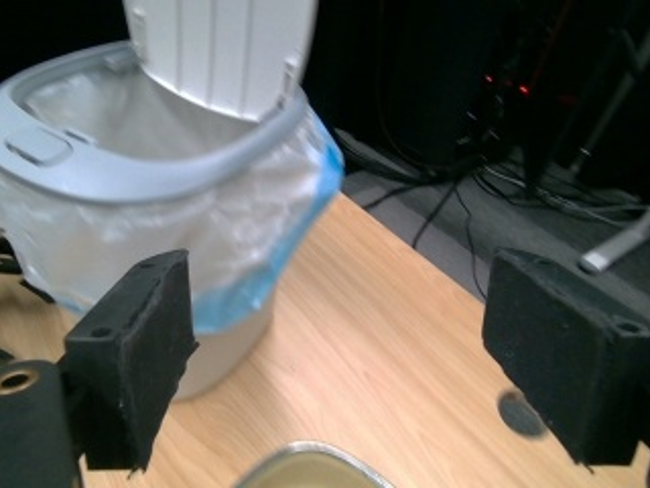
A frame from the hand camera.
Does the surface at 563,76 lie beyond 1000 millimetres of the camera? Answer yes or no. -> yes
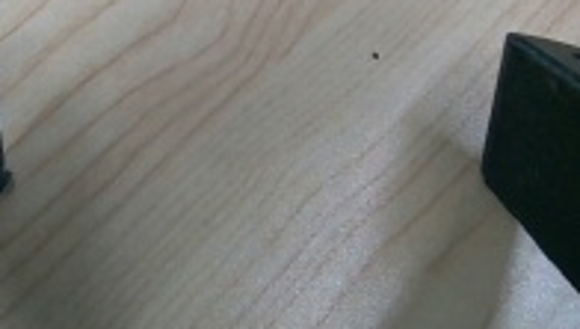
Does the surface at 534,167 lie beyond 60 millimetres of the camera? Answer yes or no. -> yes
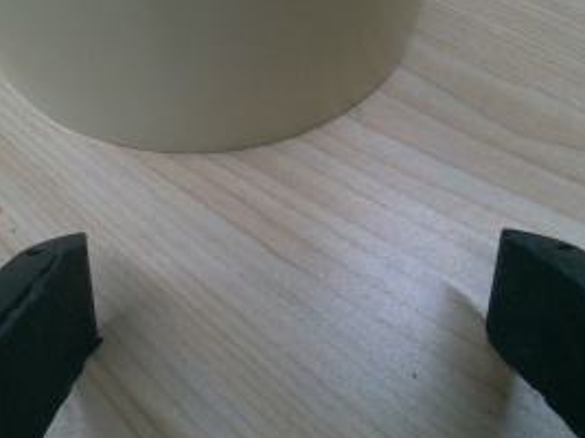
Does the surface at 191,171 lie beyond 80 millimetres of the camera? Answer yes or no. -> yes
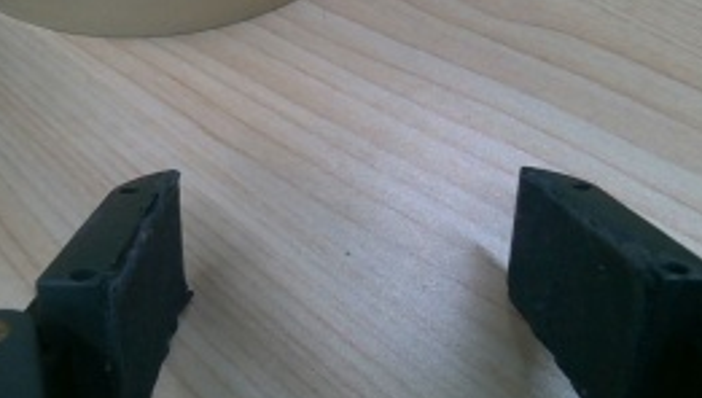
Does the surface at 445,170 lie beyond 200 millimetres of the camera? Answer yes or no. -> no
